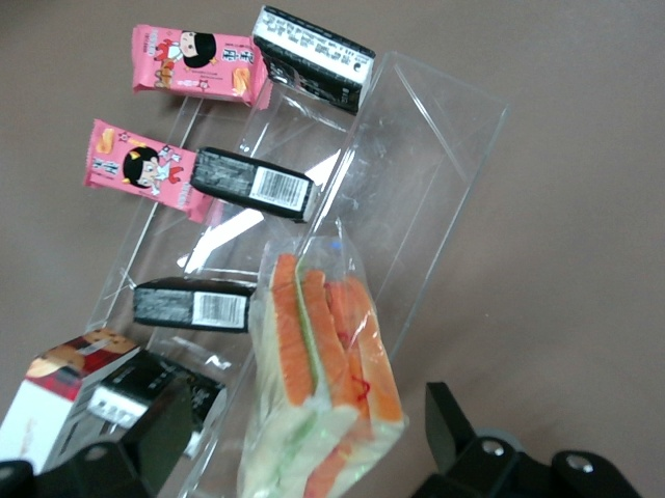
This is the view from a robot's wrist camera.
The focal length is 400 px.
Laterally, the sandwich near (324, 363) lies away from the gripper tips by 0.005 metres right.
Aligning the fingers with the sandwich near (324, 363), as seen in the wrist camera, takes a vertical move of 0.013 metres up.
